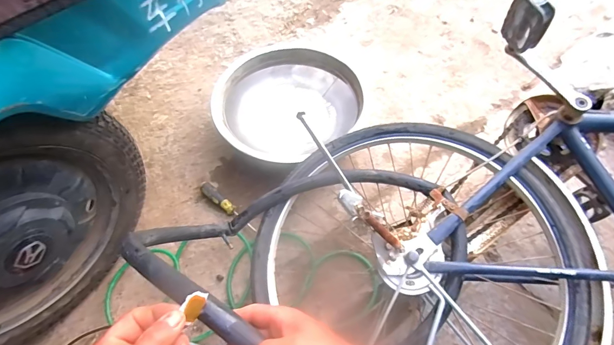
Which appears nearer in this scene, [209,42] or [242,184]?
[242,184]

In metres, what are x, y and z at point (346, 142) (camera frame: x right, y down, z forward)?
(0.080, -0.061, 0.699)

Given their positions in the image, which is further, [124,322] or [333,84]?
[333,84]

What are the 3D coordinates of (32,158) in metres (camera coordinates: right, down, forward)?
(-0.378, -0.019, 0.476)

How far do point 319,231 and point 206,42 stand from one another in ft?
2.392

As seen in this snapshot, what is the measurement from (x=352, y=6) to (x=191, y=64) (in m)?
0.592

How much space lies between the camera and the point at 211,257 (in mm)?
730

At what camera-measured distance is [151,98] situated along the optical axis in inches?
38.52

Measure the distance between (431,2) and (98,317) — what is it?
4.388ft

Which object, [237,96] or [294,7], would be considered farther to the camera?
[294,7]

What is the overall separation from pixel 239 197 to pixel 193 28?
2.170ft

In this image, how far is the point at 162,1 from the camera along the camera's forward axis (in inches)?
19.34

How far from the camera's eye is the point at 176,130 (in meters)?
0.915

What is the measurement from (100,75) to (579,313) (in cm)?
77.7

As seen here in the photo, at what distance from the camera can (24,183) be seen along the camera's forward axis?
0.482 m

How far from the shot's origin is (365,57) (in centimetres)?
105.8

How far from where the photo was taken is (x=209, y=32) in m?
1.127

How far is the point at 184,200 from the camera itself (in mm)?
800

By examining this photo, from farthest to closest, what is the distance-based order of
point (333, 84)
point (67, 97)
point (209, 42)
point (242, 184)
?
1. point (209, 42)
2. point (333, 84)
3. point (242, 184)
4. point (67, 97)

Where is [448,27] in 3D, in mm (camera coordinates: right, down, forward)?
(469, -480, 1145)

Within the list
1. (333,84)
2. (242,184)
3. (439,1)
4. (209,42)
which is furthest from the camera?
(439,1)

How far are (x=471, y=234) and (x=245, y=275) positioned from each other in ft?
1.501

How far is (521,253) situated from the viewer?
0.735 metres
